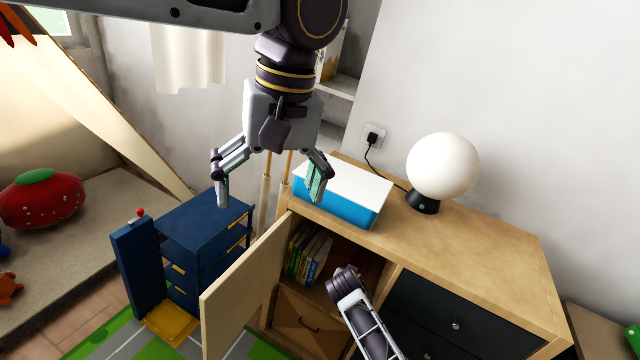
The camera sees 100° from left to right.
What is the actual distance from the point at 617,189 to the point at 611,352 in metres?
0.53

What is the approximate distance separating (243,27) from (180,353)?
1288 millimetres

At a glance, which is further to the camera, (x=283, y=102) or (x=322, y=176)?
(x=322, y=176)

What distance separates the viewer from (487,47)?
81.2 centimetres

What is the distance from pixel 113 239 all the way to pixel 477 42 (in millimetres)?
1292

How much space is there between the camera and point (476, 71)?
84.9cm

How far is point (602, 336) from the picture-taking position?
2.993 feet

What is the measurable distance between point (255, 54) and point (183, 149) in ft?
2.71

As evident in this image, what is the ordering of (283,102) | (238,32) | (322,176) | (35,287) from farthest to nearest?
(35,287), (322,176), (283,102), (238,32)

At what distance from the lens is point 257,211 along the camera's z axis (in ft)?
5.26

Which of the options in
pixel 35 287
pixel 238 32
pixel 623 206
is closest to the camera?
pixel 238 32

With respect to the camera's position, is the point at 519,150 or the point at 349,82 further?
the point at 349,82

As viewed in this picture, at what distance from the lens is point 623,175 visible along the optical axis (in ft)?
2.63

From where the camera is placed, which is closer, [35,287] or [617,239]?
[617,239]

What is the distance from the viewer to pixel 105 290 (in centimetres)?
121.9

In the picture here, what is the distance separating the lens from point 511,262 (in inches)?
30.34

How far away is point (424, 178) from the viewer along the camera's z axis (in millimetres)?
783

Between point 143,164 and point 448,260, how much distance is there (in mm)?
1367

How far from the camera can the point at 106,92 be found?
1.70 metres

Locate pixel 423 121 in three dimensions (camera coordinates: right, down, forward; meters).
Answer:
(0.374, -0.211, 0.982)

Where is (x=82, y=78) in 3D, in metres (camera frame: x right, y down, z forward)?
(-0.915, -0.391, 1.047)

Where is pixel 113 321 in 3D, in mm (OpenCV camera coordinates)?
(-853, 585, 1122)

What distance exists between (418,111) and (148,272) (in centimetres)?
119.7
